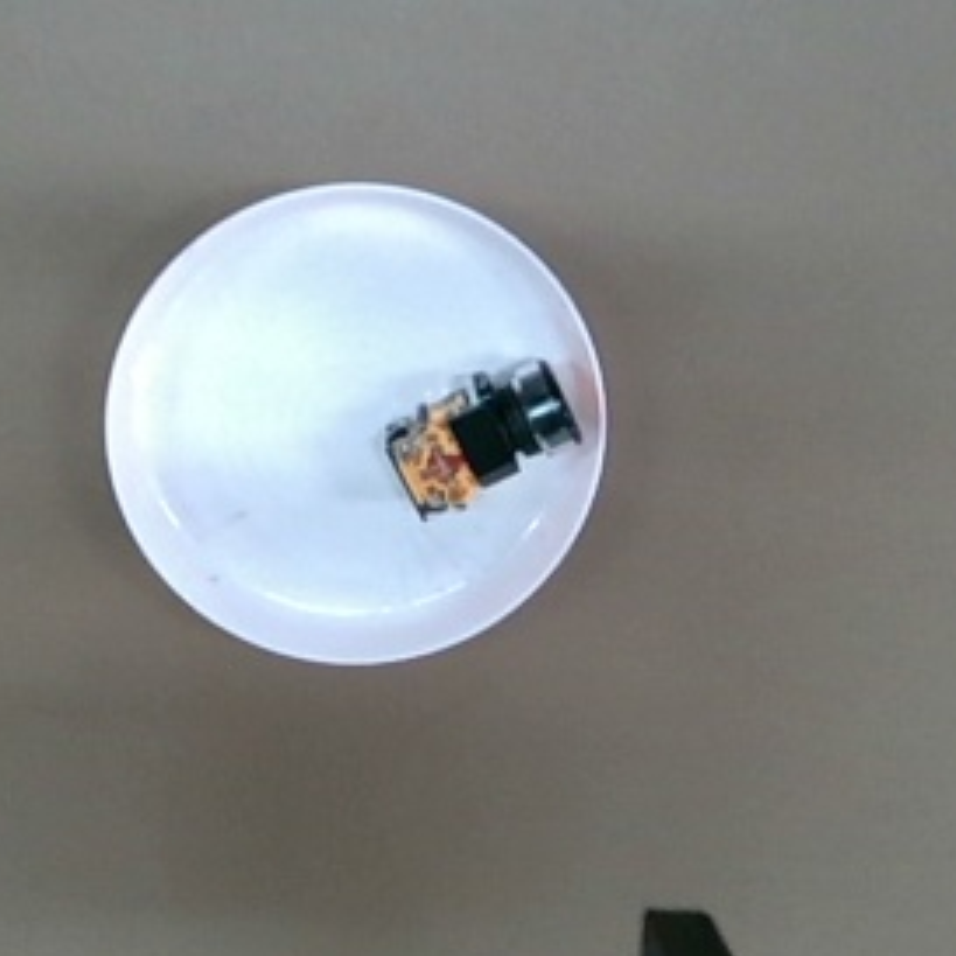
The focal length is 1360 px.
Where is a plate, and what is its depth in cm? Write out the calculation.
Pixel: (271, 449)
Endpoints: (106, 425), (607, 425)
Size in the image = 607 - 106 = 501 px
Actual size ≈ 18.4 cm
Depth = focal length × actual size / size in the image = 1360 × 18.4 / 501 = 49.9 cm
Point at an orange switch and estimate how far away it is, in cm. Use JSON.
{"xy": [474, 442], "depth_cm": 48.5}
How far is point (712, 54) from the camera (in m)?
0.479
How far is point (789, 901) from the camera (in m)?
0.567
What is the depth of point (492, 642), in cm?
53.7
